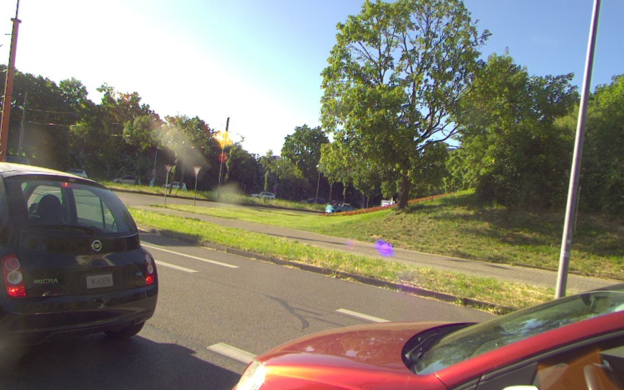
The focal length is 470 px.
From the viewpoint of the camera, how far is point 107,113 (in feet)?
236

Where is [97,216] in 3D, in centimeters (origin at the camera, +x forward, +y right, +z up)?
(395, -184, -18)

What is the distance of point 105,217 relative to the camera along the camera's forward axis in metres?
4.04

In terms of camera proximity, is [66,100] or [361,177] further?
[66,100]

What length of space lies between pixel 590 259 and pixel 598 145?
6.26 meters

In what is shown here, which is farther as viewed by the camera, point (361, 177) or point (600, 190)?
point (361, 177)

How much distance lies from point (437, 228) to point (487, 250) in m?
3.67

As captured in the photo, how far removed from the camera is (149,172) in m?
74.1

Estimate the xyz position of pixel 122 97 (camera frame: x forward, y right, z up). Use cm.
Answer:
(7586, -3108, 1527)

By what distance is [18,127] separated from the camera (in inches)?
2402

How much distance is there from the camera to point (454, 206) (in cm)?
2334

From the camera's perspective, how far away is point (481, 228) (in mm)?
19693

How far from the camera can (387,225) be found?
22694 mm

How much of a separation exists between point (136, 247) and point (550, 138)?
810 inches

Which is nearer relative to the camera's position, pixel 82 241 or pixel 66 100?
pixel 82 241

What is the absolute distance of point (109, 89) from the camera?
243ft

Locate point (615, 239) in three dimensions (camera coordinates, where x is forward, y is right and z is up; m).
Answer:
(17.13, 10.54, -1.49)

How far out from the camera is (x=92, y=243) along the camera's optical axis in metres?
3.73

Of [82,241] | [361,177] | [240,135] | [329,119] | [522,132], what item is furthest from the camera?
[240,135]

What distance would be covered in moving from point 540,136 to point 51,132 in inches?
2401

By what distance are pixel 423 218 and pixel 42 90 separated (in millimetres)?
60376

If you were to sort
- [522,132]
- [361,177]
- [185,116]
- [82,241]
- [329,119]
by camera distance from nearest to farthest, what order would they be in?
[82,241]
[522,132]
[329,119]
[361,177]
[185,116]

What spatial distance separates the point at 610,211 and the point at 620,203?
1.39 ft
